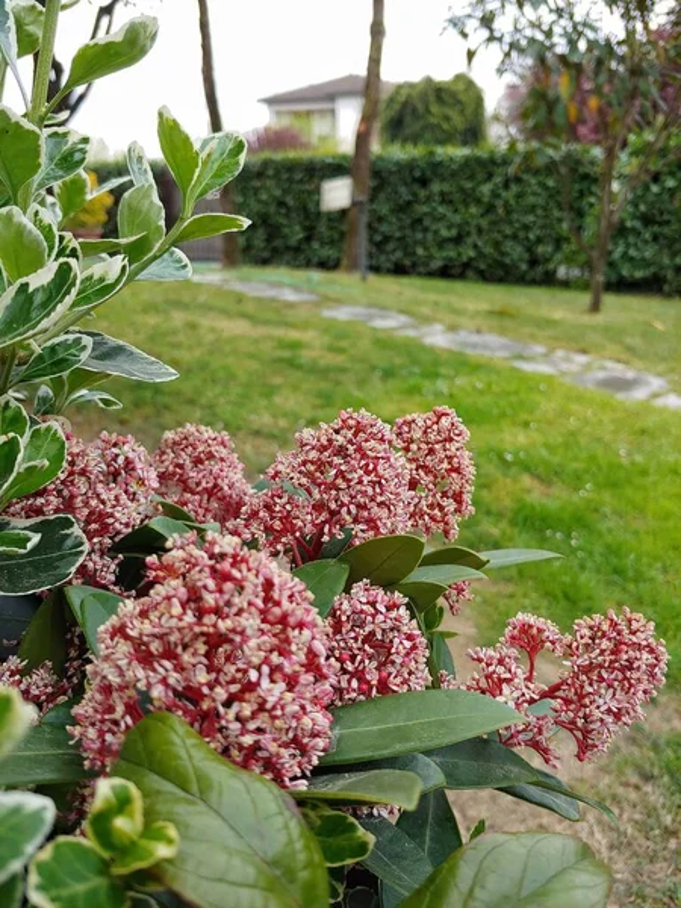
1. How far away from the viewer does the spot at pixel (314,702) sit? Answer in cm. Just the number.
44.8
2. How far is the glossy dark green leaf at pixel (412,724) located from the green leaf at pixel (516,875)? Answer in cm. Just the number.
6.0
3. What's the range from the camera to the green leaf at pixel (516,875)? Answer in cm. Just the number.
44.0
